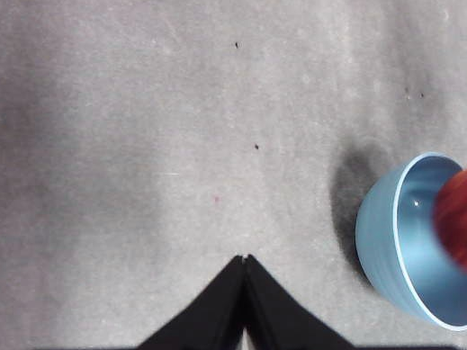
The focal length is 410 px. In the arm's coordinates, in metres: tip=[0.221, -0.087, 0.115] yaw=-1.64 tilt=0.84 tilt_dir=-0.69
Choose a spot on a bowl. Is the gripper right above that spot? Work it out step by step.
Bowl: pixel (408, 248)
Going straight down, the gripper lands at: (133, 294)
Error right in the image ≈ 0.225 m
Error up in the image ≈ 0.039 m
Image right, in the arm's axes = (cos(yaw), sin(yaw)) = (cos(-1.64), sin(-1.64)) = (-0.069, -0.998)
Image up, in the arm's axes = (-sin(yaw), cos(yaw)) = (0.998, -0.069)
Move = error right * image right + error up * image up = 0.225 * (-0.069, -0.998) + 0.039 * (0.998, -0.069) = (0.023, -0.227) m
Target = tip + move = (0.221, -0.087) + (0.023, -0.227) = (0.244, -0.314) m
Distance to move = sqrt(0.023^2 + (-0.227)^2) = 0.228 m
Lined up (within 0.02 m)? 0.228 >= 0.02, so no
